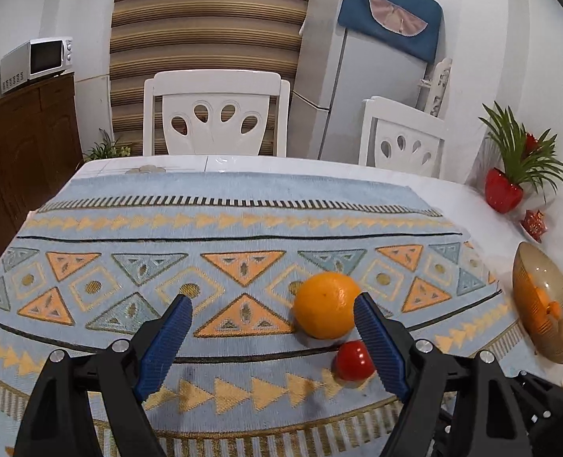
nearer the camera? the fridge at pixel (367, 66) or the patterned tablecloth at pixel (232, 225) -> the patterned tablecloth
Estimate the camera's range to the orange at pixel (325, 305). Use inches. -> around 7 inches
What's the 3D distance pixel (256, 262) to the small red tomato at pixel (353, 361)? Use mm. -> around 133 millimeters
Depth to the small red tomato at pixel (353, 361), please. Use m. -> around 0.15 meters
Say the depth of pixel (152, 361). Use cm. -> around 7 centimeters
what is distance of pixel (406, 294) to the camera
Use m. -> around 0.24 meters
